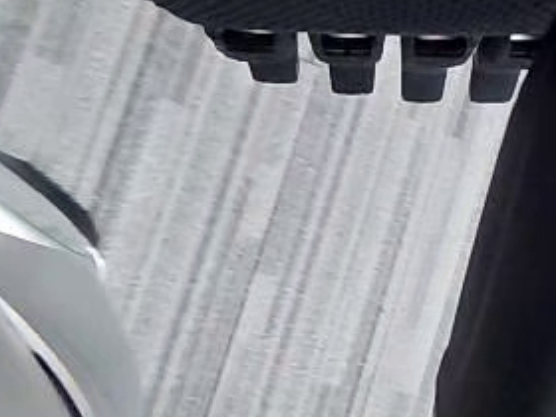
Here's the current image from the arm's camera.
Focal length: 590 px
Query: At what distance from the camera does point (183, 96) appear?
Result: Approximately 58.3 cm.
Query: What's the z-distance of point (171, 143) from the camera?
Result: 58.8 cm.
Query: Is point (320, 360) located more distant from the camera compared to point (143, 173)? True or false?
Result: true
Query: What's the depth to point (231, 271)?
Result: I'd say 63.0 cm.
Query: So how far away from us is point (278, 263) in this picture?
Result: About 64.6 cm.
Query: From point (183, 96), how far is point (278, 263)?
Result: It's about 19.7 cm.
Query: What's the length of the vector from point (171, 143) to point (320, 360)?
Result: Somewhere around 29.3 cm.
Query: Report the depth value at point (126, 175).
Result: Point (126, 175) sits about 58.0 cm away.
